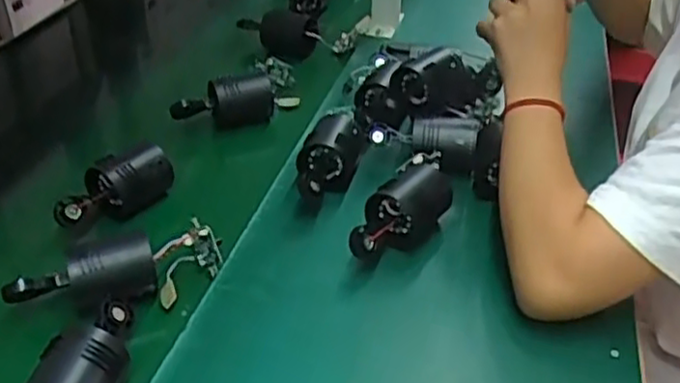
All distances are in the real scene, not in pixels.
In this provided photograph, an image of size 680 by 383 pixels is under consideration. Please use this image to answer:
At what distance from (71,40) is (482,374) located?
1.012 m

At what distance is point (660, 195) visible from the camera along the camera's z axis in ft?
1.715

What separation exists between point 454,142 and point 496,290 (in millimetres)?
198

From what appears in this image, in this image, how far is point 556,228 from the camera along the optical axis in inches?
21.62

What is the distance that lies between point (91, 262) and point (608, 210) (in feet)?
1.336

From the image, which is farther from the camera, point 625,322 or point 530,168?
point 530,168

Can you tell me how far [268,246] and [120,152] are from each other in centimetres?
80.1

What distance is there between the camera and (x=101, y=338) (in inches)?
19.49

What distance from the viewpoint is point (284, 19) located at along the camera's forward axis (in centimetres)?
102.2

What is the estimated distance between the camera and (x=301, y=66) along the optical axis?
1044 mm

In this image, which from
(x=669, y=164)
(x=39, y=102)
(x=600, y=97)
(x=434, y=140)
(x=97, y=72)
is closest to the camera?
(x=669, y=164)

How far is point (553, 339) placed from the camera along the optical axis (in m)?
0.554

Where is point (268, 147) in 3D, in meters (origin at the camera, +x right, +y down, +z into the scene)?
(-0.089, -0.054, 0.880)

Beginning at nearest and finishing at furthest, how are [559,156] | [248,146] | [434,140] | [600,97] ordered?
[559,156] → [434,140] → [248,146] → [600,97]

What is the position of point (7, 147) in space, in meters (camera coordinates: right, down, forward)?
(-0.499, -0.066, 1.065)

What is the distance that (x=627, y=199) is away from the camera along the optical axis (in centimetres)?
53.4

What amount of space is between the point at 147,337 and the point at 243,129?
33.1 cm

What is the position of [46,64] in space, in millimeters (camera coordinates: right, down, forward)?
(-482, -209, 1167)

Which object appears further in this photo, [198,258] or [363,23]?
[363,23]

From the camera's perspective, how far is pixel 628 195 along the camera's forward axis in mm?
537

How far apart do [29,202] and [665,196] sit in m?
0.889

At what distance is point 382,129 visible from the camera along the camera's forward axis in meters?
0.788
